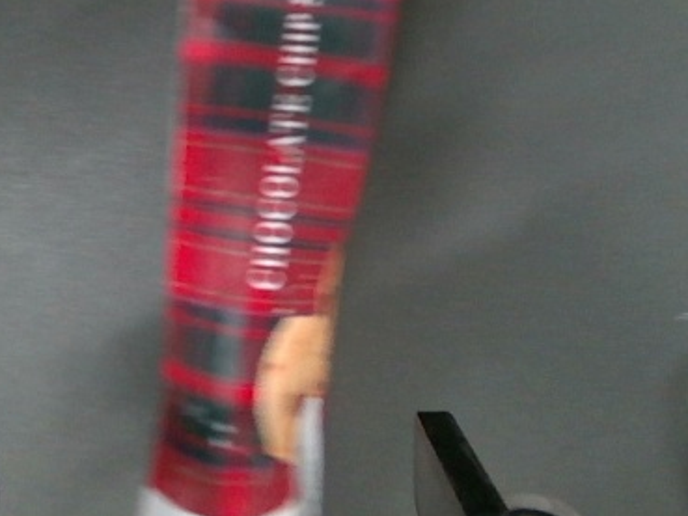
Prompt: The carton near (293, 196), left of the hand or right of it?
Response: The answer is right.

